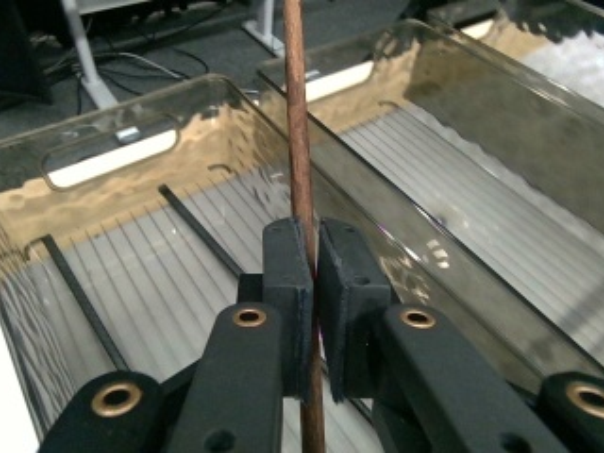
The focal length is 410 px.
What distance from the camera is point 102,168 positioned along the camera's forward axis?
24.8cm

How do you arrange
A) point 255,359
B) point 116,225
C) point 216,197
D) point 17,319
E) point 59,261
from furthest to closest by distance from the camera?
point 216,197 > point 116,225 > point 59,261 > point 17,319 > point 255,359

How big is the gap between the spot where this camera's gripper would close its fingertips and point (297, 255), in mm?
25

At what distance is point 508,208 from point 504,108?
73mm

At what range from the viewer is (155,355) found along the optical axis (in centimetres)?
21.4

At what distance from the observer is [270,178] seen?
0.860 feet

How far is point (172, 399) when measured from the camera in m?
0.061

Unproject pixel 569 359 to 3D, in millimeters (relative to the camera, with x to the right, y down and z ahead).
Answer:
(103, 52, 166)

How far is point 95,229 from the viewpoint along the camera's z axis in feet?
0.849

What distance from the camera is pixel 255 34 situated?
1.760 meters

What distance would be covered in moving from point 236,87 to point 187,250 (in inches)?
4.14

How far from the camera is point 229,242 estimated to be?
265 millimetres

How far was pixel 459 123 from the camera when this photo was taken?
13.76 inches

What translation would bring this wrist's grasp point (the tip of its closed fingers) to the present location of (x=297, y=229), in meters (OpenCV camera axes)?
(-0.002, -0.007, -0.013)

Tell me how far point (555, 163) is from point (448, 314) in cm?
18.6

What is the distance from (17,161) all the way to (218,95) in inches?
4.77

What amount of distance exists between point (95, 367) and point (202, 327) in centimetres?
5.9

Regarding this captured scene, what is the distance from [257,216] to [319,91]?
113mm

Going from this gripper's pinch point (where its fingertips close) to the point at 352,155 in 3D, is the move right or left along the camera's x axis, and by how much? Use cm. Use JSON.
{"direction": "right", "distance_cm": 2.5}

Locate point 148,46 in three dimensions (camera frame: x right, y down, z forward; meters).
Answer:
(-0.635, -0.743, 1.638)

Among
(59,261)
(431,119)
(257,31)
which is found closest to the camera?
(59,261)

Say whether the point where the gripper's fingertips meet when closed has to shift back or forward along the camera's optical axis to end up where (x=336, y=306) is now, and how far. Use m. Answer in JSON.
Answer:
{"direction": "back", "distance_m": 0.032}

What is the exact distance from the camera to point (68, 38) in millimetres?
1511

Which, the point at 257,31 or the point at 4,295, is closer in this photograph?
the point at 4,295

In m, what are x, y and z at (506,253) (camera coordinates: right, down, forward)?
(0.138, 0.019, 0.287)

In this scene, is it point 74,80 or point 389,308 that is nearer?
point 389,308

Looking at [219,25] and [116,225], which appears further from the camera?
[219,25]
